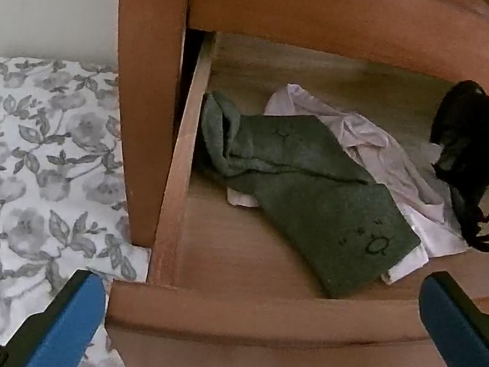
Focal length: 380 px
If you start at the open wooden bedside drawer @ 372,333 and move toward the grey-green sock in the picture, do you go down or up? up
Using the grey-green sock as the baseline, is the open wooden bedside drawer @ 372,333 closer to the camera or farther from it? closer
Which side of the image should the open wooden bedside drawer @ 372,333 move toward to become horizontally centred? left
